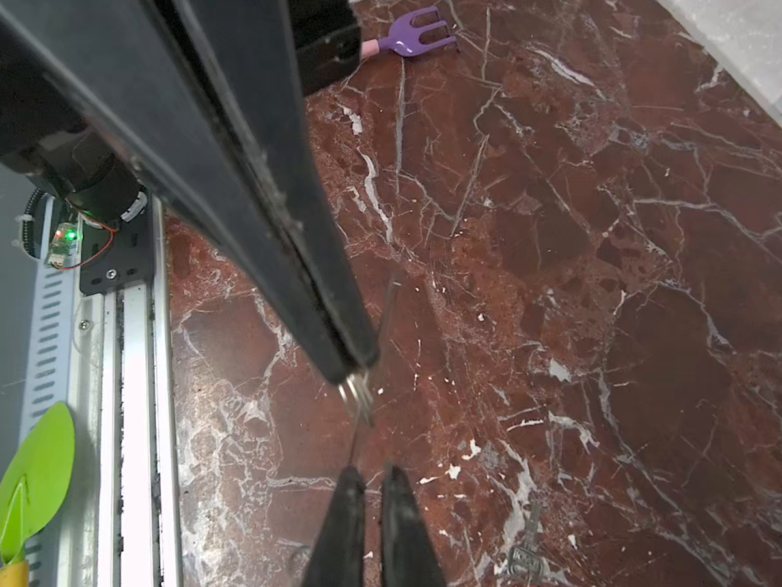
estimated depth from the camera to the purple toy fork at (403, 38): 23.0in.
